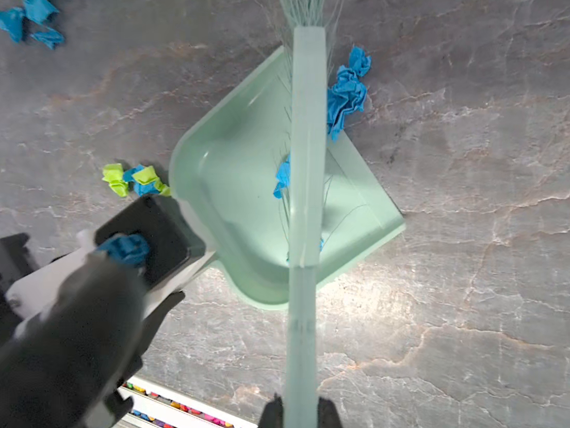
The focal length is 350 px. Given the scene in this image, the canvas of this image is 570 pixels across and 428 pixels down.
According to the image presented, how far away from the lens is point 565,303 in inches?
8.58

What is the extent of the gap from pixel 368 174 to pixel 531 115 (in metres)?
0.102

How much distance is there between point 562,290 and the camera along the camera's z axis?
0.217 meters

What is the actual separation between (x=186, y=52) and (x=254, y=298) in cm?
18.5

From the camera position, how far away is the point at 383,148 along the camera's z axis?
24.0 cm

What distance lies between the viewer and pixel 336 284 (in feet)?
0.885

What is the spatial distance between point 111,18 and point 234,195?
0.564ft

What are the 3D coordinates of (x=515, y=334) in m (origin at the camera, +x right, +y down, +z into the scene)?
(0.159, 0.078, 0.232)

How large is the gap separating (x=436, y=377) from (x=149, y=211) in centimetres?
23.5

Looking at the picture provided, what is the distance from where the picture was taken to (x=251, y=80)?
260 millimetres

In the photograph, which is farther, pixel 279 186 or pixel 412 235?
pixel 279 186

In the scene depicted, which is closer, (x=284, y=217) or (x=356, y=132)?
(x=356, y=132)

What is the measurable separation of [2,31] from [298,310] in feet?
1.333

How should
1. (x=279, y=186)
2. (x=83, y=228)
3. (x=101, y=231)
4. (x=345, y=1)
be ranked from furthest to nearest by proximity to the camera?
(x=83, y=228)
(x=279, y=186)
(x=345, y=1)
(x=101, y=231)

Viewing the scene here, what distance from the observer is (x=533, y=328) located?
0.227 m

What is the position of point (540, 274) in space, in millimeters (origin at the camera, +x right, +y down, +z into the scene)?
(167, 37, 220)

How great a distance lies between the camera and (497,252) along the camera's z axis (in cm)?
22.7

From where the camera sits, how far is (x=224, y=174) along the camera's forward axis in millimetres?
281

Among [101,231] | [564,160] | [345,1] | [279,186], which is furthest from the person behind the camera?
[279,186]

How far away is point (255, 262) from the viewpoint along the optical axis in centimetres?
28.0

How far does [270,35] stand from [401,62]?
0.094 metres

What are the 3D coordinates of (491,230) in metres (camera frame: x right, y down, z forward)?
(0.137, 0.010, 0.225)

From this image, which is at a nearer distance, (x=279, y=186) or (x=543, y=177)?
(x=543, y=177)
